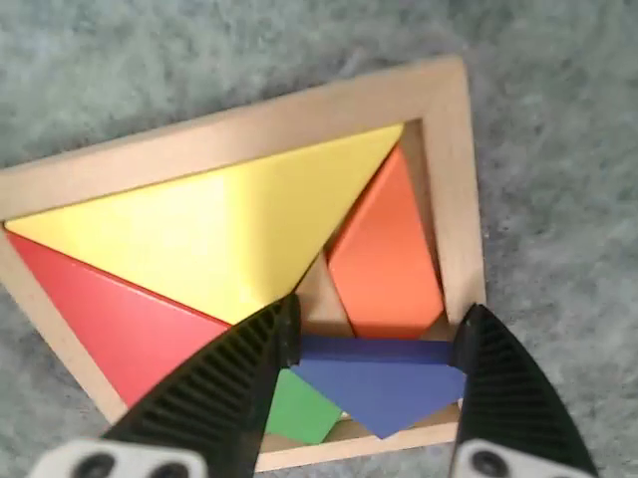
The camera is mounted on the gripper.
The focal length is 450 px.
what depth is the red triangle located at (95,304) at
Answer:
~12.0 centimetres
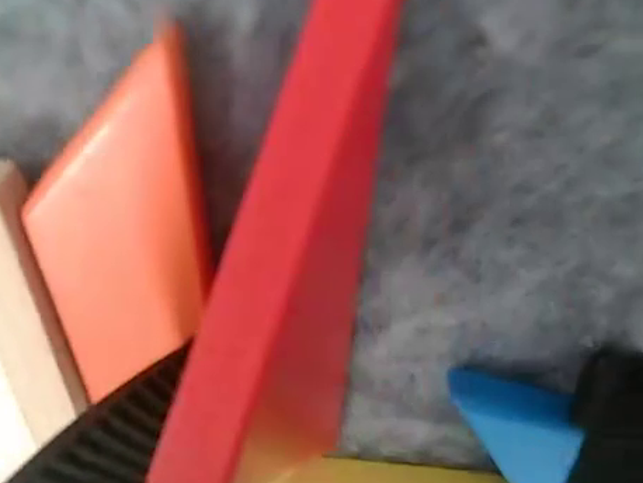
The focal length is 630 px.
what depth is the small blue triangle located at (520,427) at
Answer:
~11.2 centimetres
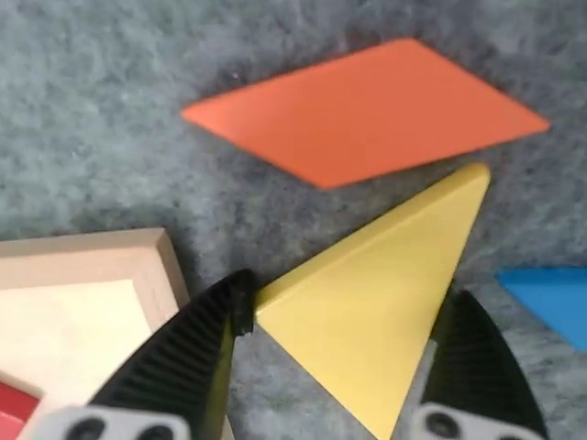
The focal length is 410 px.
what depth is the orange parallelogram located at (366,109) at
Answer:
~8.4 centimetres
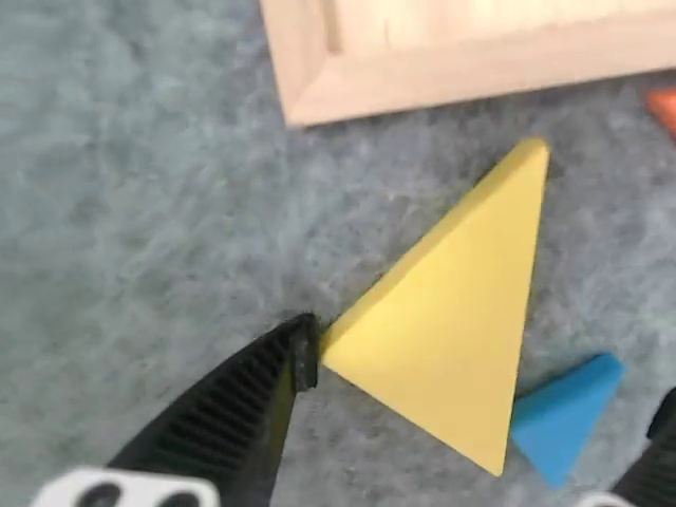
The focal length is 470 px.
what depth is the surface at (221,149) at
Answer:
~9.7 centimetres
